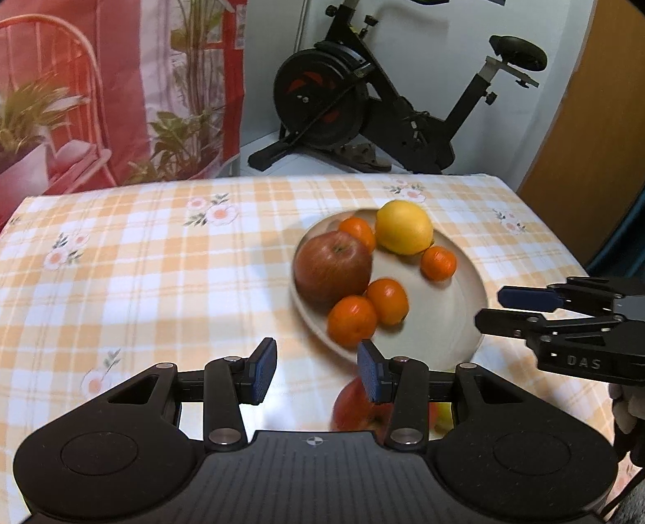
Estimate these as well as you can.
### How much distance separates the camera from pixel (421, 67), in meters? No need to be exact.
That's 1.13 meters.

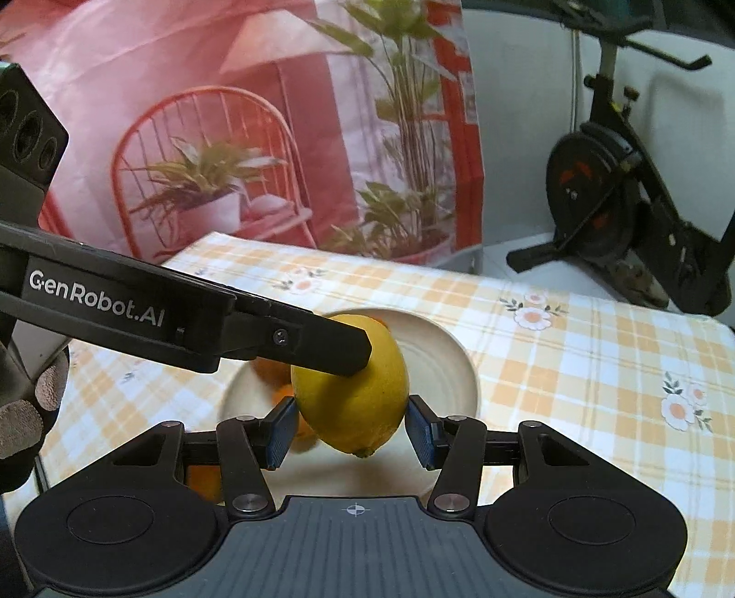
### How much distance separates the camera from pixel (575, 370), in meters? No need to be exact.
That's 0.24 meters.

